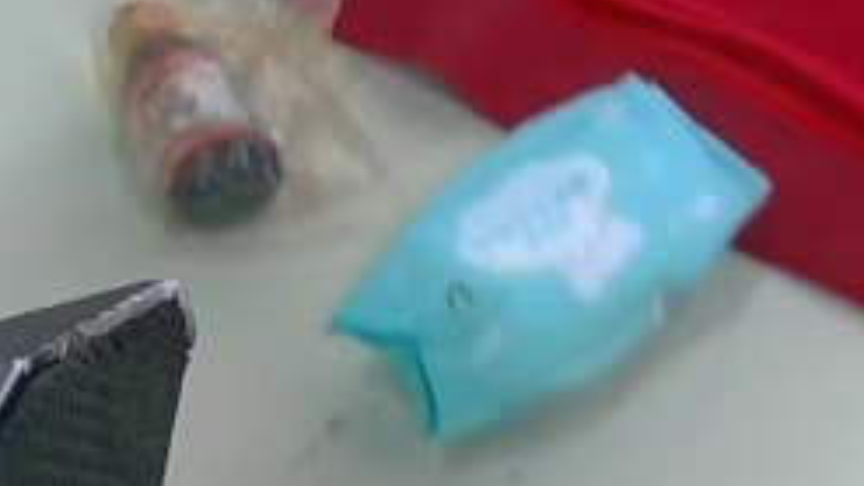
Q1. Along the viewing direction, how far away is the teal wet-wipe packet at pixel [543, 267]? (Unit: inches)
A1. It's roughly 10.8 inches from the lens.

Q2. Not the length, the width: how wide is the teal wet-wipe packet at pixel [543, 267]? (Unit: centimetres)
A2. About 5.1 centimetres, judging by the image.

